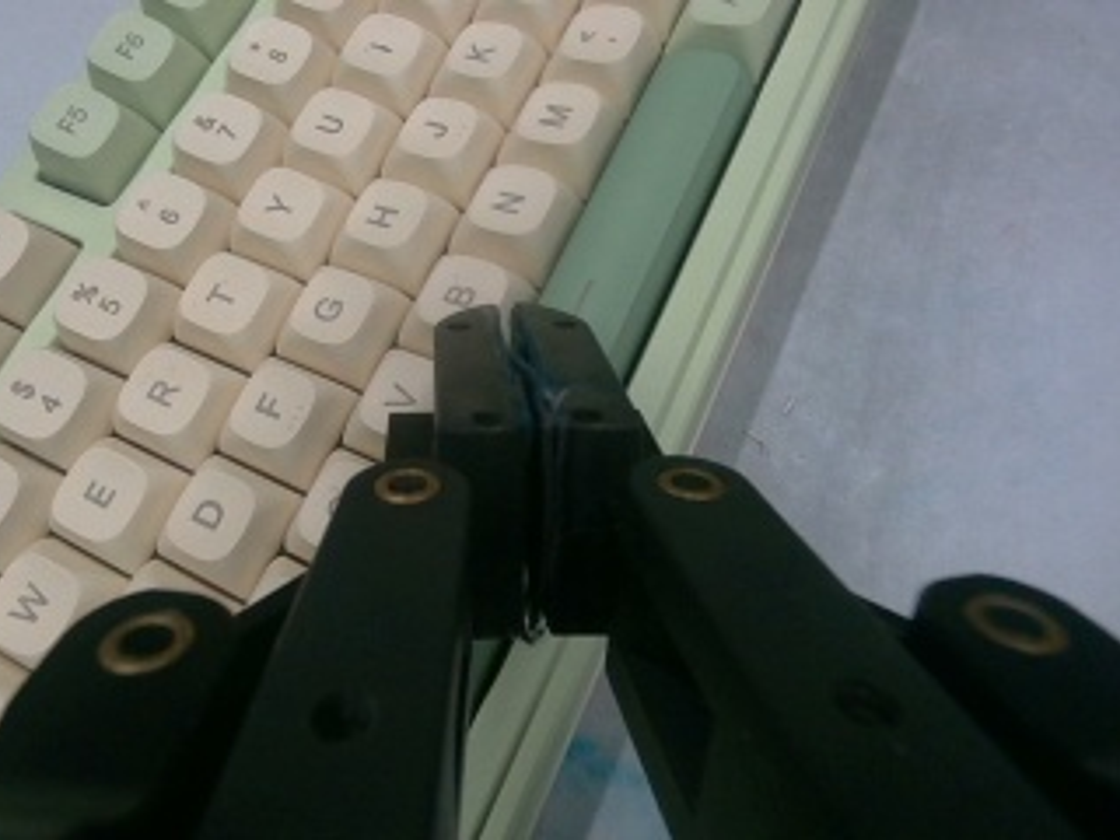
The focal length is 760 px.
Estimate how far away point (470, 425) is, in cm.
8.3
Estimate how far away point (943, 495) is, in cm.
12.3
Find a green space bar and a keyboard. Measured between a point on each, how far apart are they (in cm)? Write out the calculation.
Green space bar: at (610, 278), depth ≈ 11.7 cm
Keyboard: at (313, 173), depth ≈ 13.7 cm
Offset in the image plane ≈ 5.5 cm
Depth offset = 13.7 − 11.7 = 2.0 cm
Total distance = √(offset in the image plane² + depth offset²) = √(5.5² + 2.0²) = 5.9 cm
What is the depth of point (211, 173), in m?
0.136
